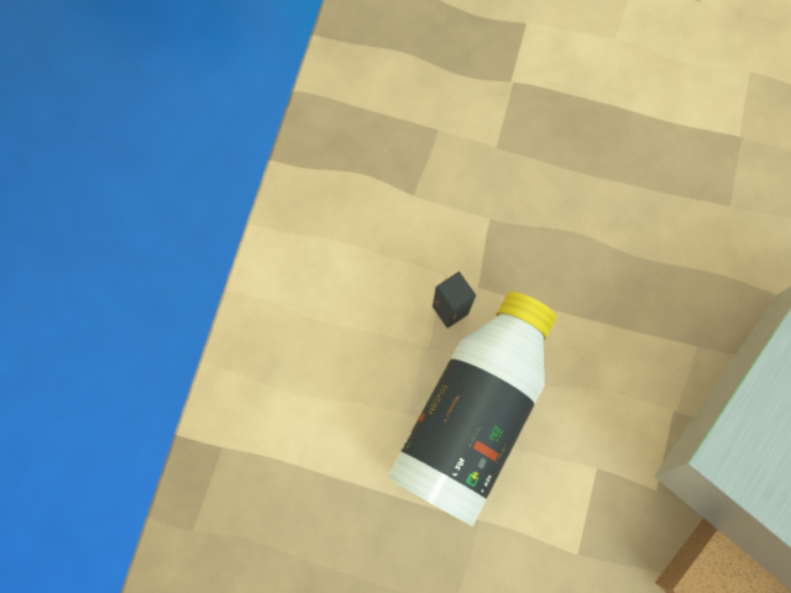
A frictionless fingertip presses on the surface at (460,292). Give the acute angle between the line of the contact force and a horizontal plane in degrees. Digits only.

90

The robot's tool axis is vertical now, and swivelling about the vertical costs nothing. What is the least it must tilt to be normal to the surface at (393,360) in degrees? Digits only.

0

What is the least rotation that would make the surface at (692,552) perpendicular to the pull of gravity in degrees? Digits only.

89

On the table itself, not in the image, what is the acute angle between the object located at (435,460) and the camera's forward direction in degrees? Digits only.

31

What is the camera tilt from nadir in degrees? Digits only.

13

